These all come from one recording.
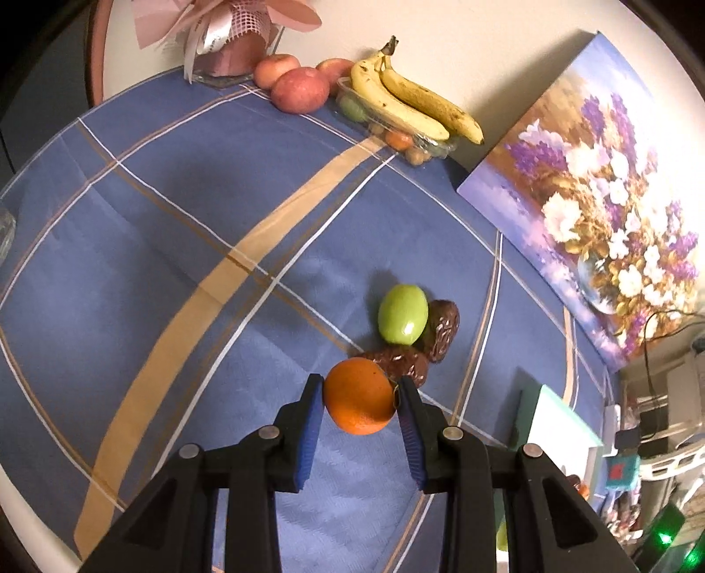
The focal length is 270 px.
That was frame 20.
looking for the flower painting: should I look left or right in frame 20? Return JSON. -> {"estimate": "right"}
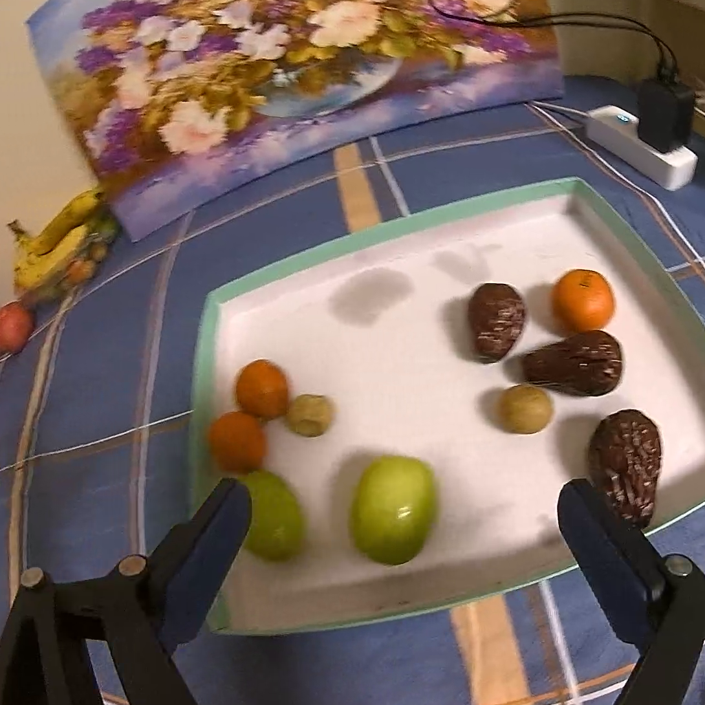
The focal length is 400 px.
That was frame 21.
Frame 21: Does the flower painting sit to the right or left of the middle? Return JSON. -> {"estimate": "left"}
